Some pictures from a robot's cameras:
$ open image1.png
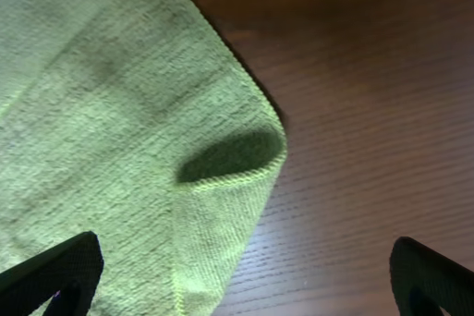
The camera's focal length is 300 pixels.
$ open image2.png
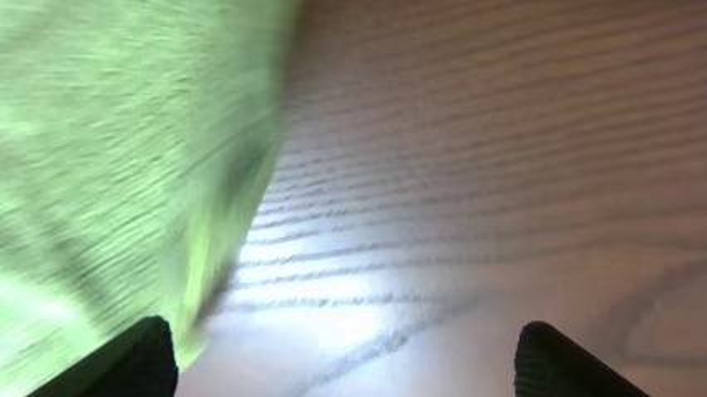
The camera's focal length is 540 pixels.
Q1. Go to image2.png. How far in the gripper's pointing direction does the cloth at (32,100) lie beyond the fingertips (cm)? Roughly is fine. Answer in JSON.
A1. {"answer_cm": 11}

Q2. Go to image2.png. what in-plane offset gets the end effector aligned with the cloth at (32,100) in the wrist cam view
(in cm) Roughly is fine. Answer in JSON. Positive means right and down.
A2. {"right_cm": -11, "down_cm": -1}

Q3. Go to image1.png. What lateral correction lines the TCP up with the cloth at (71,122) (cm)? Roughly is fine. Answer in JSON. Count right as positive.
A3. {"right_cm": -8}

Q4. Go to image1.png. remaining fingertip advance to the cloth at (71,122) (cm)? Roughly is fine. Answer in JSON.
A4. {"answer_cm": 7}

